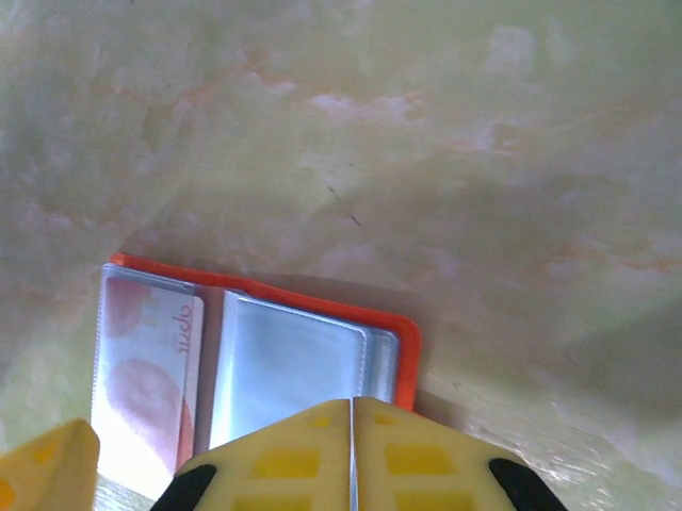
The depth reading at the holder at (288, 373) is 14.7 centimeters.
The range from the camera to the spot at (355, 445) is 7.2 centimeters.
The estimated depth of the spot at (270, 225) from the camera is 15.8 centimeters.
